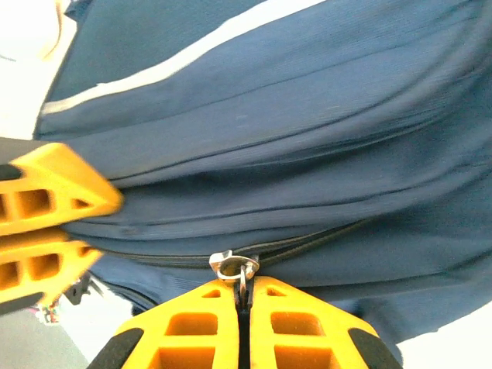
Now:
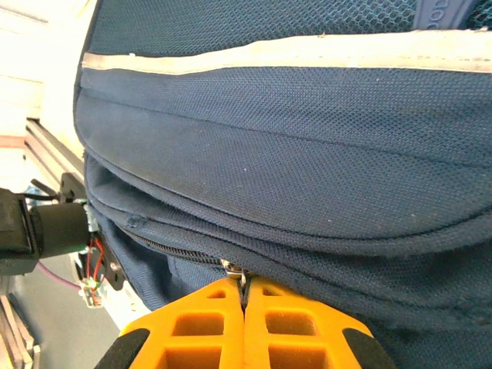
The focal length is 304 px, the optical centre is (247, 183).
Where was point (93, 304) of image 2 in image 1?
[50, 321]
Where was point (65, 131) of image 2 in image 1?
hidden
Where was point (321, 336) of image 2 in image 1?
on the gripper
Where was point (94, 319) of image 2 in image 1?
[50, 342]
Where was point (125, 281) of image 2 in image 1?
[85, 294]
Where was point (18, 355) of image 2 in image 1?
out of view
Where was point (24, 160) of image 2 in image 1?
out of view
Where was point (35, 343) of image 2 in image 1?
out of view
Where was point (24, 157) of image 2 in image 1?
out of view
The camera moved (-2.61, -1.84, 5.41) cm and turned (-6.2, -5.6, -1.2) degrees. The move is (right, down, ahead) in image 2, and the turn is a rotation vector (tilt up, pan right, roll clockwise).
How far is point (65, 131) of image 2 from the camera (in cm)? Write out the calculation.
Match in image 1: hidden, so can't triangulate
Depth ≈ 46.1 cm
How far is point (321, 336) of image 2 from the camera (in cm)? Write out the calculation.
Match in image 1: it moves with the camera, so can't triangulate
Depth ≈ 6.0 cm
